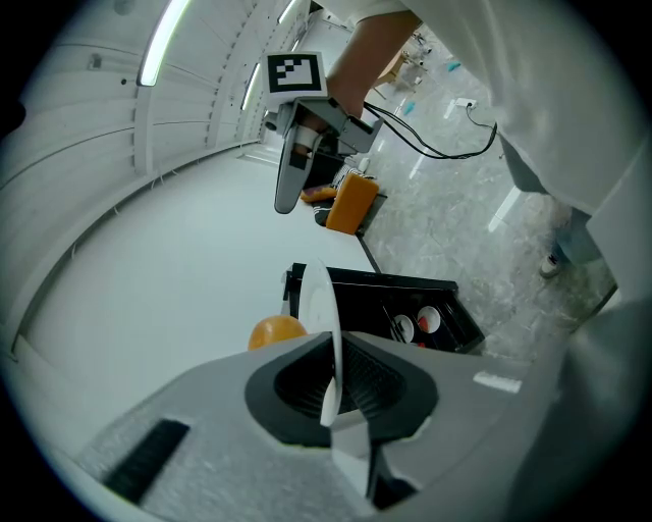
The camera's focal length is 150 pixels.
Please report the distance between the lens and the spot at pixel (268, 277). Use a full sentence.
Answer: The distance from the camera to the spot at pixel (268, 277) is 96.7 cm.
ok so the spot at pixel (439, 205) and the spot at pixel (188, 300), which one is further away from the camera in this shot
Use a full sentence.
Answer: Between the spot at pixel (188, 300) and the spot at pixel (439, 205), the one that lies farther from the camera is the spot at pixel (439, 205).
Am I right that the spot at pixel (317, 251) is closer to the camera than the spot at pixel (294, 217), or not? True or false?
Answer: True
What's the camera's distance to the spot at pixel (417, 209)? Use a full sentence.
Answer: The image puts the spot at pixel (417, 209) at a depth of 121.5 cm.
